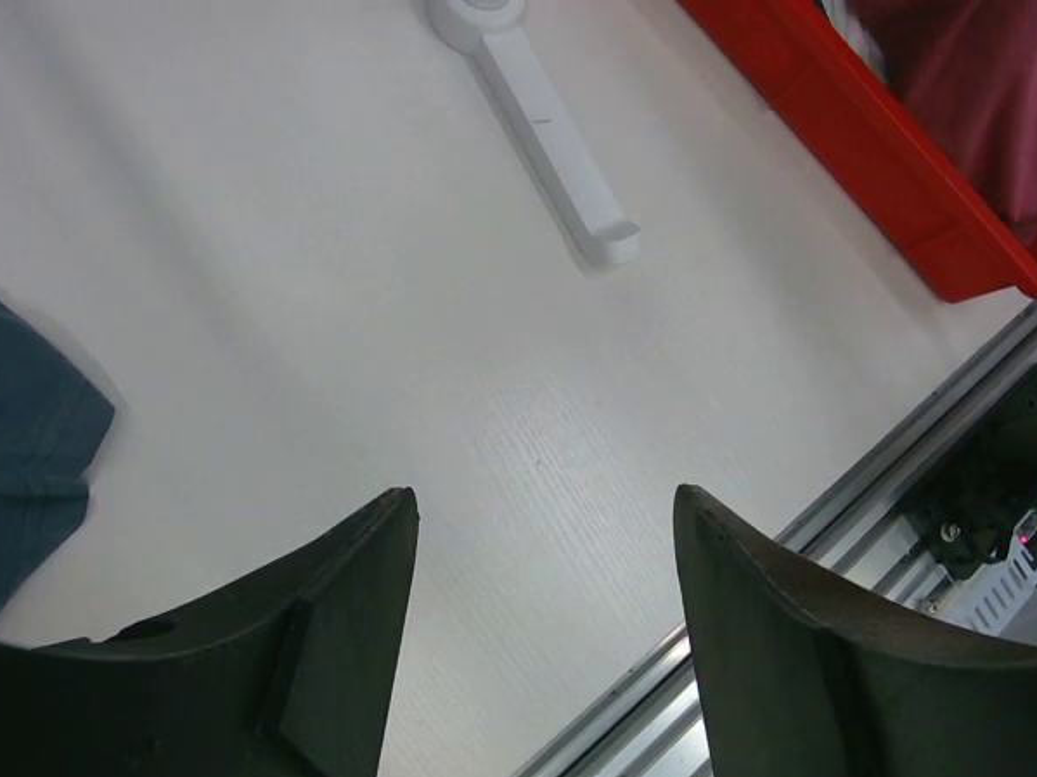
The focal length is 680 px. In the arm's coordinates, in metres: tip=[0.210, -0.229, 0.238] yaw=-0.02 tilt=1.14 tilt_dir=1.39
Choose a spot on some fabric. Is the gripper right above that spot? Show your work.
Fabric: at (42, 419)
Where the gripper would land: (411, 549)
Gap right in the picture: about -0.169 m
Gap up in the picture: about 0.053 m
Picture right, in the arm's axes = (cos(yaw), sin(yaw)) = (cos(-0.02), sin(-0.02)) = (1.000, -0.020)
Picture up, in the arm's axes = (-sin(yaw), cos(yaw)) = (0.020, 1.000)
Move = gap right * picture right + gap up * picture up = -0.169 * (1.000, -0.020) + 0.053 * (0.020, 1.000) = (-0.168, 0.056) m
Target = tip + move = (0.210, -0.229) + (-0.168, 0.056) = (0.042, -0.173) m
Distance to move = sqrt((-0.168)^2 + 0.056^2) = 0.177 m
Lined up (within 0.02 m)? 0.177 >= 0.02, so no
